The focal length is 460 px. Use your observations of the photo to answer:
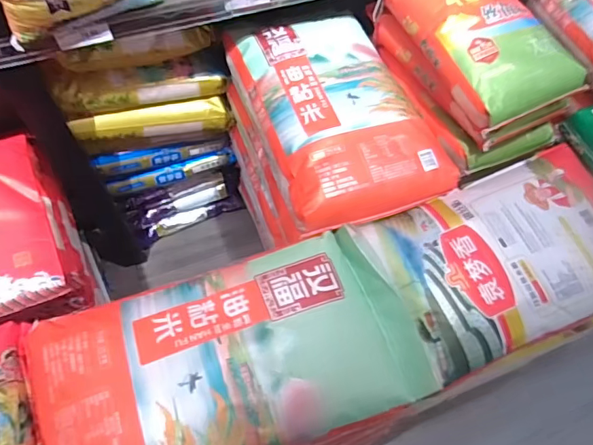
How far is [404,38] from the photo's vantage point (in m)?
1.090

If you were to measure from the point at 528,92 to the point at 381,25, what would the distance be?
0.405m

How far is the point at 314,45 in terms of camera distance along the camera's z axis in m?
1.083

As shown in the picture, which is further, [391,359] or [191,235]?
[191,235]

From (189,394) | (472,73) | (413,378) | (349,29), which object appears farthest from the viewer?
(349,29)

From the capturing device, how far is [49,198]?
111.4 cm

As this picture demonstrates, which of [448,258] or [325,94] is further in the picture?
[325,94]

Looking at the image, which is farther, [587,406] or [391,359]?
[587,406]

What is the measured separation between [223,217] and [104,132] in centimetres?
58.3

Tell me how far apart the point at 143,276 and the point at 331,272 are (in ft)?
3.124

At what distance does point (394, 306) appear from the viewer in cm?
88.4

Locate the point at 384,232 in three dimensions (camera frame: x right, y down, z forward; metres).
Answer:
(0.182, 0.020, 0.941)

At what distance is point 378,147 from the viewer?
96.3 centimetres

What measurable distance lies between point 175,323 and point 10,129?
2.581ft

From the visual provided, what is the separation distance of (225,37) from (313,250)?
605 mm

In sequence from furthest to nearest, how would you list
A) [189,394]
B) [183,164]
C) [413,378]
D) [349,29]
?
[183,164] → [349,29] → [413,378] → [189,394]

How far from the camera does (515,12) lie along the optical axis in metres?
0.984

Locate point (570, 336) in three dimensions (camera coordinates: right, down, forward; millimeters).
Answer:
(721, 300, 1172)

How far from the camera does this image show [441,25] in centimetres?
98.5

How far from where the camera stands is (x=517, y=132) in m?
1.010

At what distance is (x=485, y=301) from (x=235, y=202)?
1030 millimetres

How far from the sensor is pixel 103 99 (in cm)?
114.2

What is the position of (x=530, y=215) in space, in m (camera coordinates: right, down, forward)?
(0.482, -0.015, 0.923)
